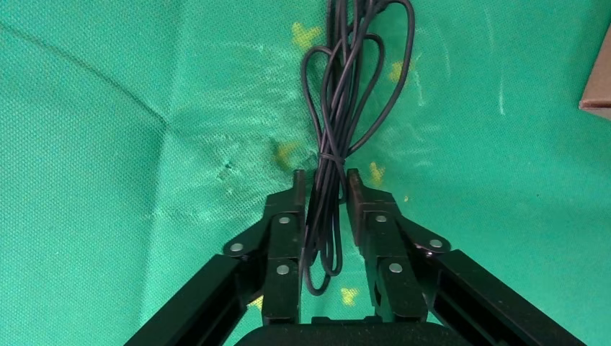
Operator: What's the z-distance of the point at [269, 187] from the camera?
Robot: 186 millimeters
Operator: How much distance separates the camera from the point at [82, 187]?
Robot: 162 millimeters
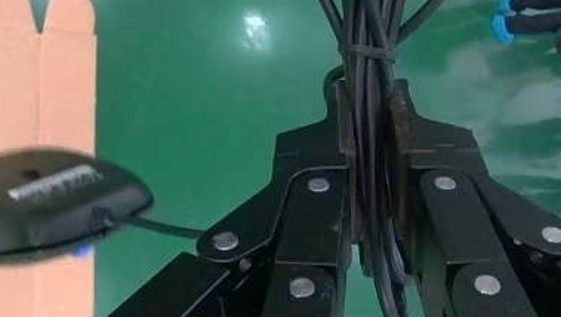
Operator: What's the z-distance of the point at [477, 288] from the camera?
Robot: 88 millimeters
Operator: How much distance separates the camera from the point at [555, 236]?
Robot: 100 millimeters
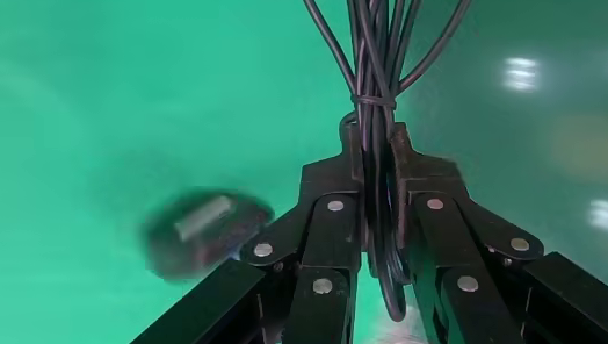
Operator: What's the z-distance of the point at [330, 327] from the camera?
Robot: 83 millimeters
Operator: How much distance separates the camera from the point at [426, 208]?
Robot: 113 millimeters
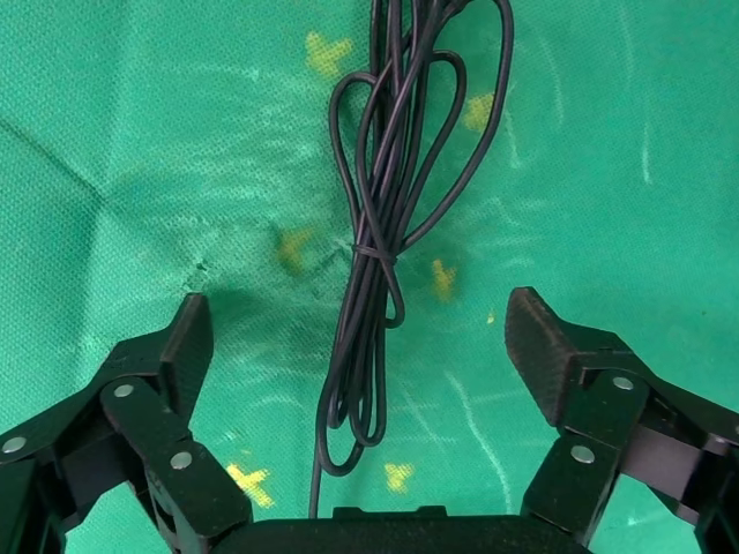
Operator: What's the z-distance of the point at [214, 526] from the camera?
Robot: 70 millimeters
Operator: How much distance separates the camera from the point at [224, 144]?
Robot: 164 millimeters
